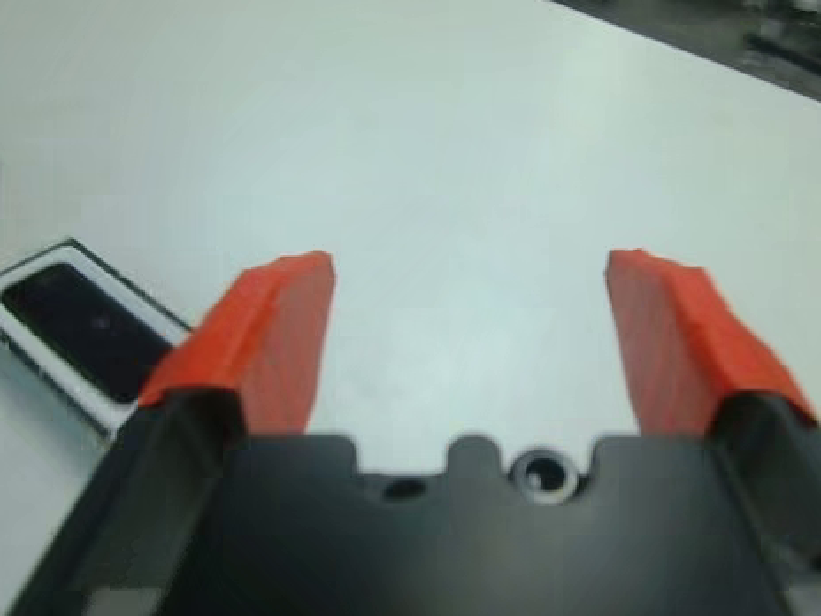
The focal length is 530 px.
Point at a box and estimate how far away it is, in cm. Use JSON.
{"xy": [4, 308], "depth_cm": 20.2}
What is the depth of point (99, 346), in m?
0.196
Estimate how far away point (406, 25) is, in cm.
48.1
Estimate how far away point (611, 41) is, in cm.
52.0
